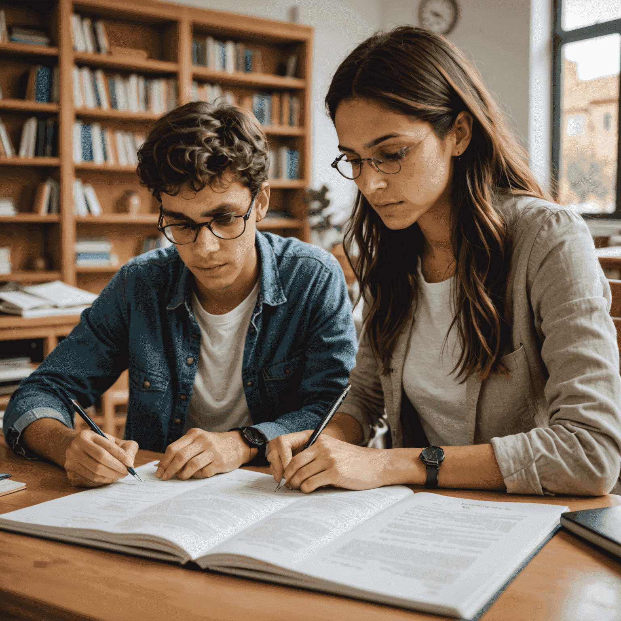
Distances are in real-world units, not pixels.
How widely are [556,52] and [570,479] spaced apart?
4.54 meters

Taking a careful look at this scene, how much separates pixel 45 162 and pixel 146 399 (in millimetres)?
3015

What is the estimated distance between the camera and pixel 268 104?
477 centimetres

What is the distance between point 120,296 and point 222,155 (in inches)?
16.4

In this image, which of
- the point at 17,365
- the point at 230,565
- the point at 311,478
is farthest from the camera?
the point at 17,365

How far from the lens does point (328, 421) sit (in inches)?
44.4

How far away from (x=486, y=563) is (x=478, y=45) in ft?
15.9

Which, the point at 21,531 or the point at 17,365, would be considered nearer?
the point at 21,531

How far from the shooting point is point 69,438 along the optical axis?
1104 mm

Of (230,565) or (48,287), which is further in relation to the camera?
(48,287)

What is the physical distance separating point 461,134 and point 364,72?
20 cm

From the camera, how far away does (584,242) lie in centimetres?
100

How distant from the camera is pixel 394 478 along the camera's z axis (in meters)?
0.92

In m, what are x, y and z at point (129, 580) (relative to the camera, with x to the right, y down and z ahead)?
(-0.19, 0.29, 0.67)

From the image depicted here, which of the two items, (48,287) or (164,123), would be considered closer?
(164,123)

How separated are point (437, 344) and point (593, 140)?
3979 millimetres

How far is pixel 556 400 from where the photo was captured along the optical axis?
3.02ft

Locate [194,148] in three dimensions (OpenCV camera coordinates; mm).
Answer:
(-226, -314, 1224)

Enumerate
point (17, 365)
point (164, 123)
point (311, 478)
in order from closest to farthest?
point (311, 478) → point (164, 123) → point (17, 365)

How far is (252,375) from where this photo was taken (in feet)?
4.51

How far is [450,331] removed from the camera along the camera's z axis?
118 cm

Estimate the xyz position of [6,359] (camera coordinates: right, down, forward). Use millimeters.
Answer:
(-1275, 206, 2641)

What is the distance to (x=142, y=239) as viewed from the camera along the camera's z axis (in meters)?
4.51
